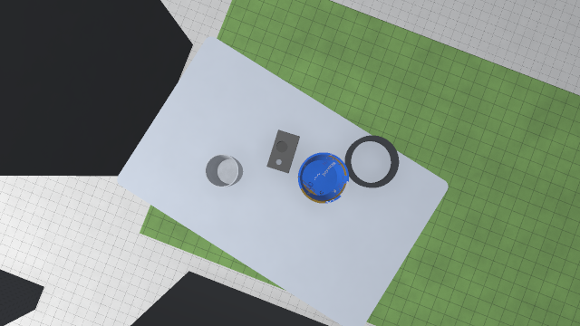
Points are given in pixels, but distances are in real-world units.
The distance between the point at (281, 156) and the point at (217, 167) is 12 cm.
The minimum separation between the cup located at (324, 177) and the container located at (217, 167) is 10 cm.
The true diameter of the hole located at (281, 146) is 2 cm.
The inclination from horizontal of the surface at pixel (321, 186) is 0 degrees.
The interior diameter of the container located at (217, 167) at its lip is 5 cm.
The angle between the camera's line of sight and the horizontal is 88 degrees.
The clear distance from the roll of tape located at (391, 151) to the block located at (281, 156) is 9 cm.
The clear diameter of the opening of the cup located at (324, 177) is 8 cm.
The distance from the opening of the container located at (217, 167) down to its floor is 9 cm.
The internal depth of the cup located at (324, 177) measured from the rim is 9 cm.
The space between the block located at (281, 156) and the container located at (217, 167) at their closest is 4 cm.
